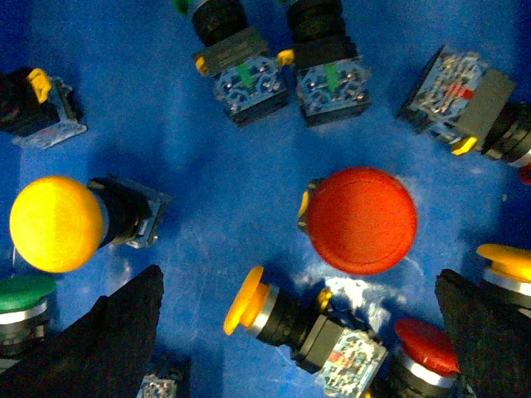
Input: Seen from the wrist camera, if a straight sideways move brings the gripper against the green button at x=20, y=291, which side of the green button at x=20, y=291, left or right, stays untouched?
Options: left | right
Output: left
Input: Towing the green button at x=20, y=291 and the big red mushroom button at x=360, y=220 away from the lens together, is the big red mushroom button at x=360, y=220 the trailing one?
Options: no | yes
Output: yes
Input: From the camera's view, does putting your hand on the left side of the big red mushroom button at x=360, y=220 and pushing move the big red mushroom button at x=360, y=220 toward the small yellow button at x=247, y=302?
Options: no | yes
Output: no
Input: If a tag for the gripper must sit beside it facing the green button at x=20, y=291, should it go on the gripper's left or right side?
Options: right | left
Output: left
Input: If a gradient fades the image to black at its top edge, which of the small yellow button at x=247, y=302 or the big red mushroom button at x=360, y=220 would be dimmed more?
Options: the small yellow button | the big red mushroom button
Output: the big red mushroom button
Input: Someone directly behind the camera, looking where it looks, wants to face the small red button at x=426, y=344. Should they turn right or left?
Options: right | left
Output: right
